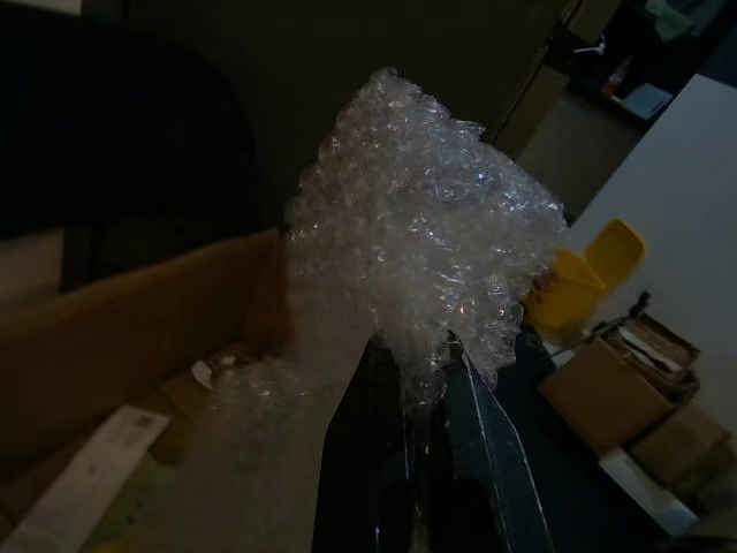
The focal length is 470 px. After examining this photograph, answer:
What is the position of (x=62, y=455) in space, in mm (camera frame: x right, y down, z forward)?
(-276, 163, 415)

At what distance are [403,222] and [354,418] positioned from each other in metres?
0.05

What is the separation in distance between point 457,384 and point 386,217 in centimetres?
4.3

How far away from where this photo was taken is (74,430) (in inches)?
16.83

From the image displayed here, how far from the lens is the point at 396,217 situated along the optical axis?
10.5 cm

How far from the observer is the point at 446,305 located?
3.71 inches

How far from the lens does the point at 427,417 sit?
78 millimetres

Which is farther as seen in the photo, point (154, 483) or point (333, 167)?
point (154, 483)

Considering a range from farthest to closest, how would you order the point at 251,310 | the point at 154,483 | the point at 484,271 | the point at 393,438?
the point at 251,310 > the point at 154,483 > the point at 484,271 > the point at 393,438

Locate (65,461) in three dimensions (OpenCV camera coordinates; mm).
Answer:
(-270, 166, 409)

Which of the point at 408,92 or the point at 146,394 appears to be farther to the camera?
the point at 146,394

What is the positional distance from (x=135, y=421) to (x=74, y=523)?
0.344ft

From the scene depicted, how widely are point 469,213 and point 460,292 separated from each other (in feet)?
0.07

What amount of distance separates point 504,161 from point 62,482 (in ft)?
1.47

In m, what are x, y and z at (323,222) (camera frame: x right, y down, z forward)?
(-0.013, -0.013, 0.124)

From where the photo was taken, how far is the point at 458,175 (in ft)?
0.37

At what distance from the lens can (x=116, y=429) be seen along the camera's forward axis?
445 mm

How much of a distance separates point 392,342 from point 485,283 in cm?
2.9

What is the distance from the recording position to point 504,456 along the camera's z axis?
68 millimetres

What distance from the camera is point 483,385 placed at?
0.264 feet

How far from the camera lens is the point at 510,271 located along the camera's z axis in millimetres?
109

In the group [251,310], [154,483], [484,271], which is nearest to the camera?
[484,271]

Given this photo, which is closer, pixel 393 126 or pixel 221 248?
pixel 393 126
